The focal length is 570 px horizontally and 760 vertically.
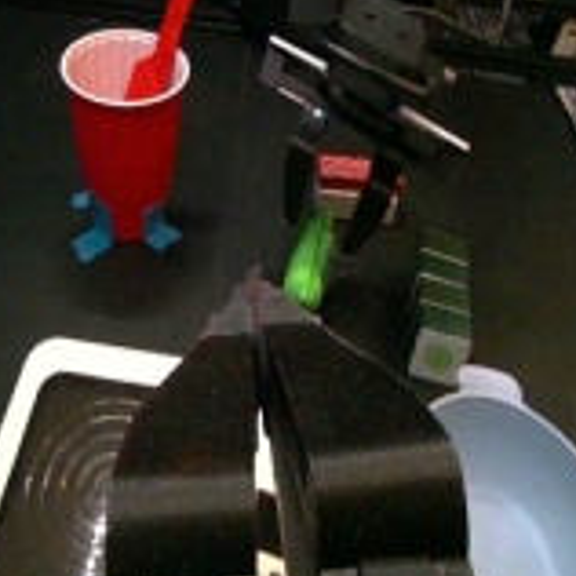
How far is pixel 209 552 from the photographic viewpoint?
68 mm

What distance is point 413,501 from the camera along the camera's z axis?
6.9cm

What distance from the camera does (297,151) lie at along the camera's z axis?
0.424m

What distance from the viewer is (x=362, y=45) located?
38.2 cm

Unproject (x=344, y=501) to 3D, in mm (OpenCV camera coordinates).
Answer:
(6, 18, 68)

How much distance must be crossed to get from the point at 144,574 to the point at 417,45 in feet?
1.178

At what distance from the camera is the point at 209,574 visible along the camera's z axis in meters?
0.068

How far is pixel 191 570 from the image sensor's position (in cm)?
6.8

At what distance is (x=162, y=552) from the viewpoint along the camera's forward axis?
0.067 m

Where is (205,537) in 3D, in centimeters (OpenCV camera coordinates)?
(-1.0, 2.2, 6.8)

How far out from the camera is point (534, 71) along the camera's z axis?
75.9cm

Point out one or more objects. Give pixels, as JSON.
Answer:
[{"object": "white tray", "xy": [38, 483]}]
